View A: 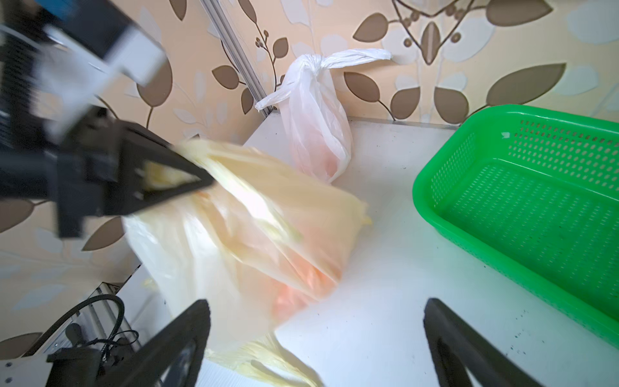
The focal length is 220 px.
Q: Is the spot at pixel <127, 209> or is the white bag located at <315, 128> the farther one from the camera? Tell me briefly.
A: That's the white bag located at <315, 128>.
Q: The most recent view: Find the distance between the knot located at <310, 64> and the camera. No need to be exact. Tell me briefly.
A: It's roughly 46 centimeters from the lens.
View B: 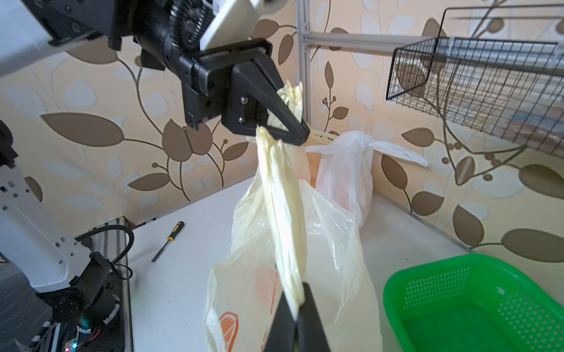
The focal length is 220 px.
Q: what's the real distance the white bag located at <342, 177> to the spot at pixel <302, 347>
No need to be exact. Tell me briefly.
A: They're about 50 centimeters apart.
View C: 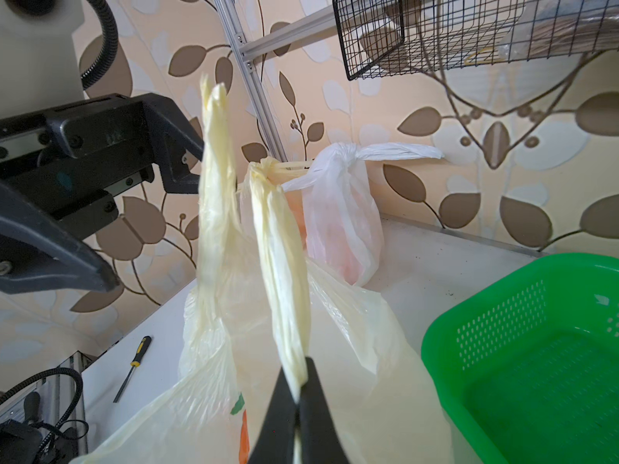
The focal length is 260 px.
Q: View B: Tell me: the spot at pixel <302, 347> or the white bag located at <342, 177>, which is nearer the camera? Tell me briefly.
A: I'd say the spot at pixel <302, 347>.
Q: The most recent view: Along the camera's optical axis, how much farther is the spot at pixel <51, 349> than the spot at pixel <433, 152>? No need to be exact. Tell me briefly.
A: Something like 14 centimeters.
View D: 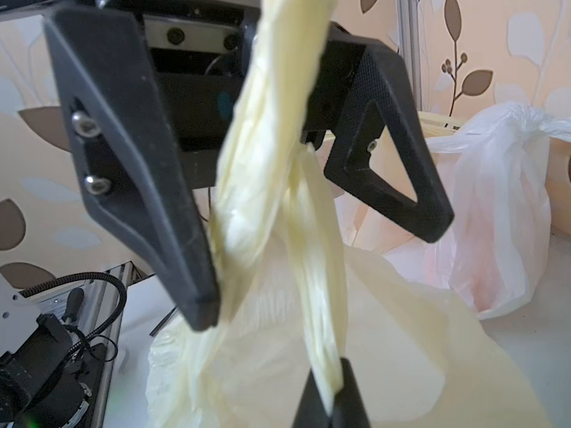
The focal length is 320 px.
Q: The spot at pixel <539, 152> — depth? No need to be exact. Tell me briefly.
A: The spot at pixel <539, 152> sits about 37 centimeters away.
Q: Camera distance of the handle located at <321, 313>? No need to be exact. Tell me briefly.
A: Close to 9 centimeters.
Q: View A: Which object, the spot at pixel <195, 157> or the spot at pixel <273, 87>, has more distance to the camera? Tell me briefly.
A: It would be the spot at pixel <273, 87>.
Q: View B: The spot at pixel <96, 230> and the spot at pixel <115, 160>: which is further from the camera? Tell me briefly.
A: The spot at pixel <115, 160> is the farther one.
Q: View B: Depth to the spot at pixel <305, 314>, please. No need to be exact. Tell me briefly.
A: About 8 centimeters from the camera.
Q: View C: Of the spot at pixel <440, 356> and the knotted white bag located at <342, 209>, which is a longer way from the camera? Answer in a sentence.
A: The more distant is the knotted white bag located at <342, 209>.
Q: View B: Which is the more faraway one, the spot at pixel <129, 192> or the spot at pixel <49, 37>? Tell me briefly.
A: The spot at pixel <129, 192> is further away.
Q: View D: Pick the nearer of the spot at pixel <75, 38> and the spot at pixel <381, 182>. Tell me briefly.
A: The spot at pixel <75, 38> is closer to the camera.
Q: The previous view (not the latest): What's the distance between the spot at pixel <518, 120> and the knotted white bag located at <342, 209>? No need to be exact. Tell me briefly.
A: Roughly 28 centimeters in a straight line.
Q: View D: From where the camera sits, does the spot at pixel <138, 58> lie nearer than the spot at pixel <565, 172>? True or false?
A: True
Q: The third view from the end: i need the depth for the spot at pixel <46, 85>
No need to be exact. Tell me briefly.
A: Roughly 53 centimeters.
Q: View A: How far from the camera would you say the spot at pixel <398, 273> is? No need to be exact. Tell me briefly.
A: The spot at pixel <398, 273> sits about 37 centimeters away.
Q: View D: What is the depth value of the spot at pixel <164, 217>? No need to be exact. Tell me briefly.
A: I'd say 9 centimeters.
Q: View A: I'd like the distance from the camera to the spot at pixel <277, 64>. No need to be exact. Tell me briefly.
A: The camera is 69 centimeters from the spot at pixel <277, 64>.
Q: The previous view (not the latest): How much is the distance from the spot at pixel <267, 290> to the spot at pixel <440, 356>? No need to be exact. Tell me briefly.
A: 29 centimeters or so.
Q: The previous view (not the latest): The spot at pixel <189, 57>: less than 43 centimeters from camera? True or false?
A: False
